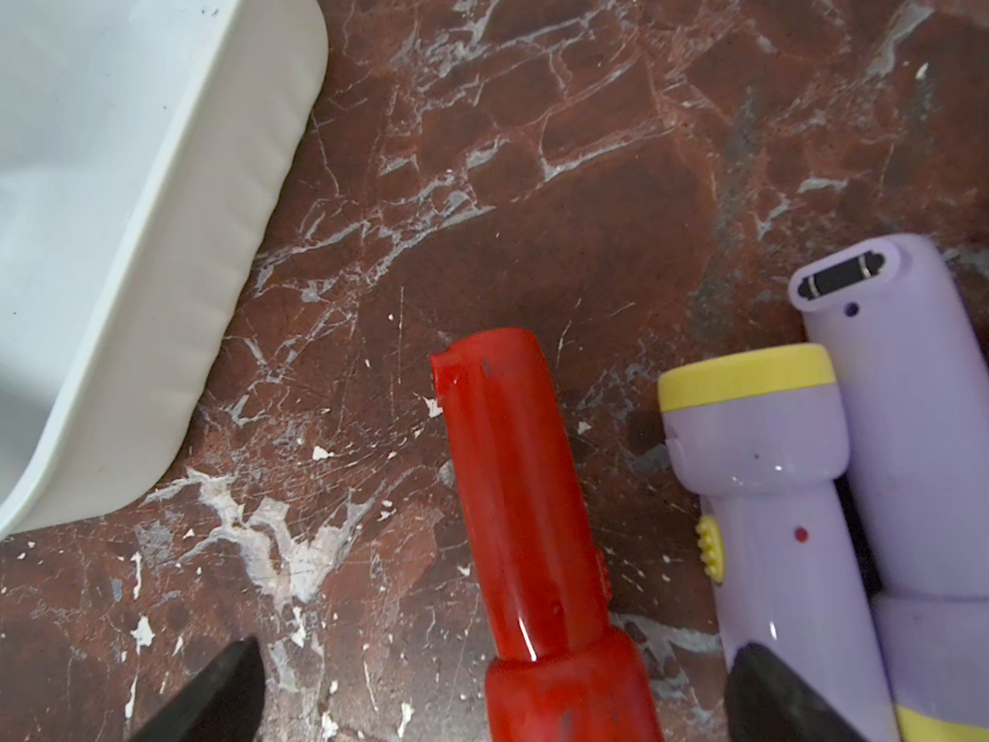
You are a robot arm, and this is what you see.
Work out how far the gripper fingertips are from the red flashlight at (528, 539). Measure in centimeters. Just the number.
5.8
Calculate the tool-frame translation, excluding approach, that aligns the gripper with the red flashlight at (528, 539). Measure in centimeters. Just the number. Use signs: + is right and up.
[1.0, -2.3]
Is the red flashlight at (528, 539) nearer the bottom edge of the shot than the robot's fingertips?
no
